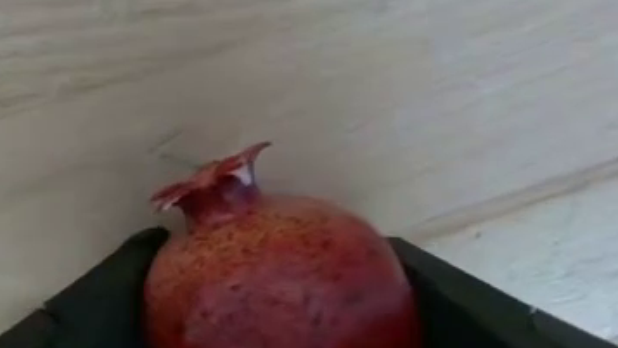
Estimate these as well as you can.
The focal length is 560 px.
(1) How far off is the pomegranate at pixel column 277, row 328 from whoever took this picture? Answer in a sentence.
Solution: Relative to the camera, the pomegranate at pixel column 277, row 328 sits at a depth of 73 mm.
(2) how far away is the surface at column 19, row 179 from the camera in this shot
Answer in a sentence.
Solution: The surface at column 19, row 179 lies at roughly 94 mm from the camera.
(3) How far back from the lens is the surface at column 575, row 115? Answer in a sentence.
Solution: The surface at column 575, row 115 appears at a camera distance of 121 mm.
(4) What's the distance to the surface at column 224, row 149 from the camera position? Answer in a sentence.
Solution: The surface at column 224, row 149 is at a depth of 103 mm.
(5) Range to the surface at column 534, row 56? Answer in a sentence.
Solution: The distance from the camera to the surface at column 534, row 56 comes out to 114 mm.
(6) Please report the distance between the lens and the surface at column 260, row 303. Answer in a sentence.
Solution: The surface at column 260, row 303 has a depth from the camera of 74 mm.
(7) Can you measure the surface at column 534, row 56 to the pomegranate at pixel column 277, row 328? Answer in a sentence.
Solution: The vector from the surface at column 534, row 56 to the pomegranate at pixel column 277, row 328 has a length of 74 mm.
